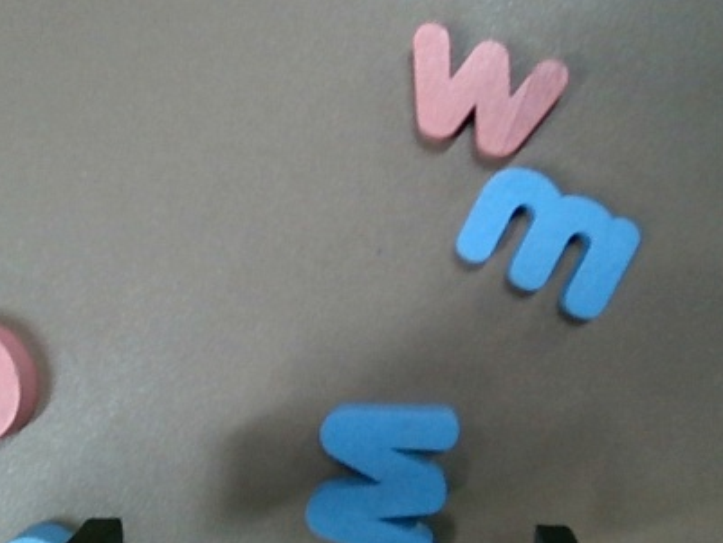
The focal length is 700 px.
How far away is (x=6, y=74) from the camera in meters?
0.172

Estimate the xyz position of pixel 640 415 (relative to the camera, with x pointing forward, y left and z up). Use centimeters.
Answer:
(16.1, -6.5, -3.4)

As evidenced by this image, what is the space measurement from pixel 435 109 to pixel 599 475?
3.66 inches

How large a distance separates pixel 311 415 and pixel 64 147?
8.9cm

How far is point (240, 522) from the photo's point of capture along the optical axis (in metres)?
0.170

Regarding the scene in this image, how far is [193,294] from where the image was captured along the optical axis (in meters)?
0.170

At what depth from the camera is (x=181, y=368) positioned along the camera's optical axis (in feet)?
0.559

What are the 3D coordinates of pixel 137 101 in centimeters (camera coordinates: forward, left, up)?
(16.9, 5.4, 4.1)

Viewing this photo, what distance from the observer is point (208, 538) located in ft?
0.562

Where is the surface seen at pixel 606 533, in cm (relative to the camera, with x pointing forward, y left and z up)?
(16.2, -5.8, -6.2)

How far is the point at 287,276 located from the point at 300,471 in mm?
47

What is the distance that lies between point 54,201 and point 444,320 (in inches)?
3.90

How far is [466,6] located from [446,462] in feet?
0.350

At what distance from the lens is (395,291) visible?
16.5cm

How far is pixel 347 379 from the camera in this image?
6.57 inches

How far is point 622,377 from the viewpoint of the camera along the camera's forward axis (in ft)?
0.527

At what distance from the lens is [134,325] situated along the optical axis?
171 mm

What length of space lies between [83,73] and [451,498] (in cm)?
13.5
